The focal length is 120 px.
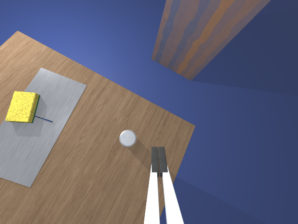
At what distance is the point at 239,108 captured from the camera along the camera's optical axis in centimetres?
155.7

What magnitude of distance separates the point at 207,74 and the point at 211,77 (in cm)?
6.3

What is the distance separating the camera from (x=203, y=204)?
123.1 cm

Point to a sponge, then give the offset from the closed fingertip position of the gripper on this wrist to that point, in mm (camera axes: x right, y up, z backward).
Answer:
(23, 107), offset (-477, 64, -296)

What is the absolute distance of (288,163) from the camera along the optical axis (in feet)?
4.855

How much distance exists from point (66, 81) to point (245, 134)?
1.829m

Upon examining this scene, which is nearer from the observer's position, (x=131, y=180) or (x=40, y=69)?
(x=131, y=180)

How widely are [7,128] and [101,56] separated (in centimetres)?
122.1

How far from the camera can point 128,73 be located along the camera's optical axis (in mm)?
1446

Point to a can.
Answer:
(127, 138)

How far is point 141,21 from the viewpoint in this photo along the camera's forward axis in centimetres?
165.4

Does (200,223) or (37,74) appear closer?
(37,74)

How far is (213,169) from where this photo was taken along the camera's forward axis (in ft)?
4.353

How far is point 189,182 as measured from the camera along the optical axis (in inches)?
49.57

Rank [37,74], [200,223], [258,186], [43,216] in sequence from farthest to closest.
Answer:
1. [258,186]
2. [200,223]
3. [37,74]
4. [43,216]

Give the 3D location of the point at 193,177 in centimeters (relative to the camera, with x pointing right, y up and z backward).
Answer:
(45.9, -67.5, -127.7)

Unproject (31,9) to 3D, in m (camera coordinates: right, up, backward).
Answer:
(-1.383, 1.202, -1.456)

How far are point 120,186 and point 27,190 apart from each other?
312 mm

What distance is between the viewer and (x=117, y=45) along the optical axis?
1514 millimetres
